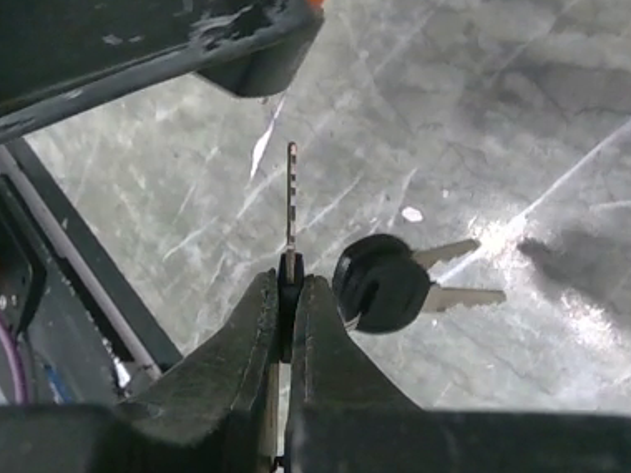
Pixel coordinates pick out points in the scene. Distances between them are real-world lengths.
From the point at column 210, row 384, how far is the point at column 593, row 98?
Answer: 15.0 cm.
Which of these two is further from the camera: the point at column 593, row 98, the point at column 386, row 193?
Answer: The point at column 386, row 193.
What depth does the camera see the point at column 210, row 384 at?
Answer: 8.5 cm.
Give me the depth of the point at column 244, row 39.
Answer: 9.8 cm.
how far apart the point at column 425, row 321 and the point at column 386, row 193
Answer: 4.8 cm.
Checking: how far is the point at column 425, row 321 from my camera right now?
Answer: 22.8 cm.
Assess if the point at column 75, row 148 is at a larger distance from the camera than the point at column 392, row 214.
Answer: Yes.
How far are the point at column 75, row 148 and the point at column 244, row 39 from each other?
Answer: 35.1 cm.
